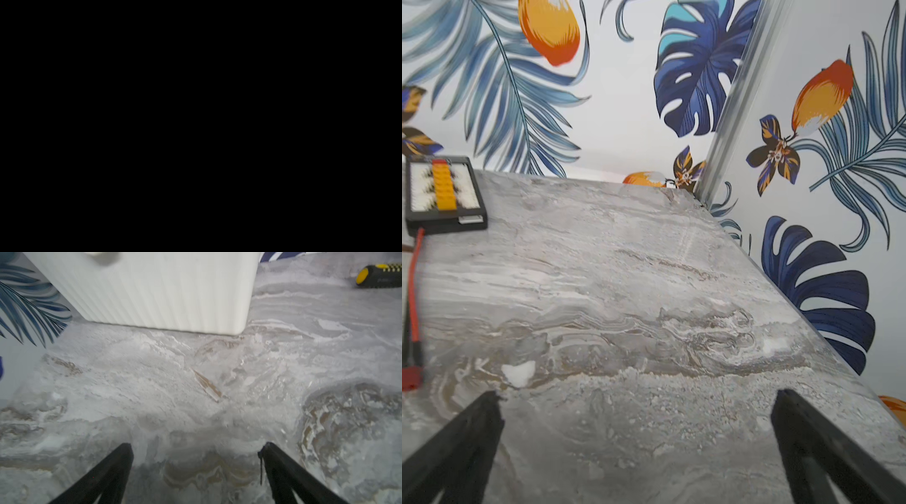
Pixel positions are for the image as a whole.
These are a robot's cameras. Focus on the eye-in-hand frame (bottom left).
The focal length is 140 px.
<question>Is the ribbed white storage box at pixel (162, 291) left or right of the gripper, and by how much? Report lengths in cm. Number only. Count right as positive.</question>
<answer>-4.3</answer>
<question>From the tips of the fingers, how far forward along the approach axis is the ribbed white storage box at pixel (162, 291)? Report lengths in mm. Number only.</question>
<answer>135</answer>
